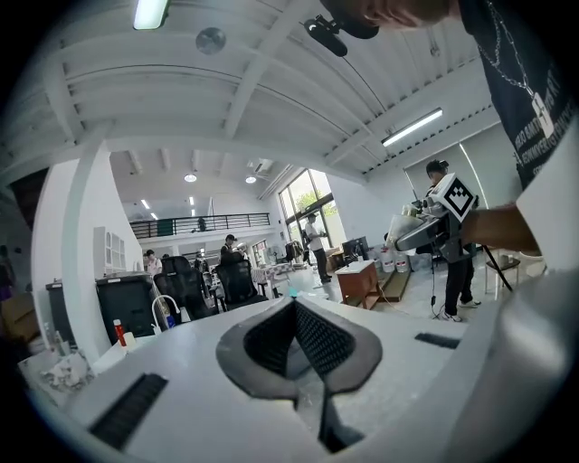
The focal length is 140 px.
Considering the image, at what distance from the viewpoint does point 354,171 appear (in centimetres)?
331.9

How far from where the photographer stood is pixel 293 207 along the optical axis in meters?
6.99

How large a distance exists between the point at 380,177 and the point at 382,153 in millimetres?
909

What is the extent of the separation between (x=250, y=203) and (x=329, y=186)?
4910 mm

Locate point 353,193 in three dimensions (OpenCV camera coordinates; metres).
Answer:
(2.085, -1.206, 4.250)

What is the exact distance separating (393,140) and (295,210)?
5.39 metres

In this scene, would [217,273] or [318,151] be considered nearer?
[217,273]

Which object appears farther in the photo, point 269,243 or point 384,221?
point 269,243

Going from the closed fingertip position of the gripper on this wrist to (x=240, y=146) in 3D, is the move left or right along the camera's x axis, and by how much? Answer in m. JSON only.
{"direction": "left", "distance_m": 0.649}

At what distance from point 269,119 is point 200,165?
6190 mm

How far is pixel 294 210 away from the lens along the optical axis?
6.97 metres

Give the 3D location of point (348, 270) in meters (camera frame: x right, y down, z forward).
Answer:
(0.879, 0.620, 1.936)

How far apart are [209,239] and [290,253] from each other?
410.4cm

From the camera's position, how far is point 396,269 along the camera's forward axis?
282.6 centimetres

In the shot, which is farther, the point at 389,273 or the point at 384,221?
the point at 384,221

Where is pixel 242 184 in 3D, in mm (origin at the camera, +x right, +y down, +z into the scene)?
(-2914, -2816, 7859)

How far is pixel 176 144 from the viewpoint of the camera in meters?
1.11

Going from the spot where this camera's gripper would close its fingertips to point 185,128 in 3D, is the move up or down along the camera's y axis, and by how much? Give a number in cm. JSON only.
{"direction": "up", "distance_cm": 118.6}

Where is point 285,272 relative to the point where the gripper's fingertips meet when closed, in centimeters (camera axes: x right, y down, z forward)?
(-12.4, 88.4, 280.9)

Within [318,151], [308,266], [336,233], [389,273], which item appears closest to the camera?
[318,151]

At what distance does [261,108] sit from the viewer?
1.29 metres

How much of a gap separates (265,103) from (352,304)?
3.12 m

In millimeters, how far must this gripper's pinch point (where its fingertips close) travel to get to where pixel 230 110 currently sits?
1918

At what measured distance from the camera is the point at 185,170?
5770 millimetres

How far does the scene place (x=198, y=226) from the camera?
6.25 meters

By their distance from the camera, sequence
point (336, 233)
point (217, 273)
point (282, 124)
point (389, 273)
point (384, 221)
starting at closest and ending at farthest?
point (282, 124) < point (217, 273) < point (389, 273) < point (384, 221) < point (336, 233)

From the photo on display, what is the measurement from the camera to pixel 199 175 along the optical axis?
6.33 m
